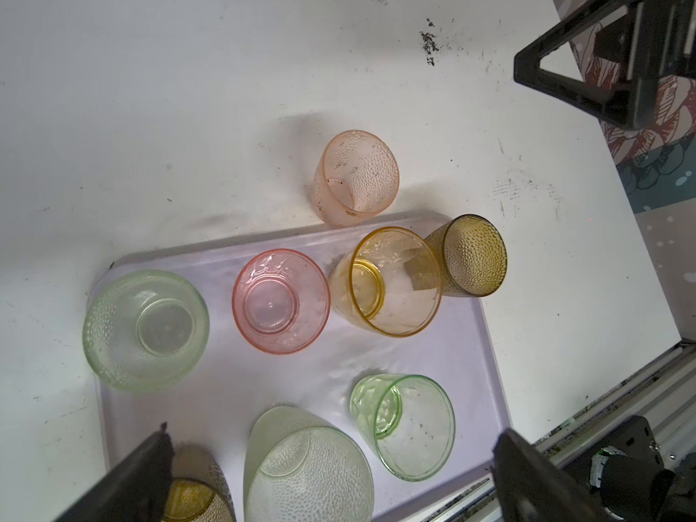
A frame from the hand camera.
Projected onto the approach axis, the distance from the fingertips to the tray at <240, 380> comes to 6 in.
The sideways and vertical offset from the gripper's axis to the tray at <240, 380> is 3 in left and 5 in down.
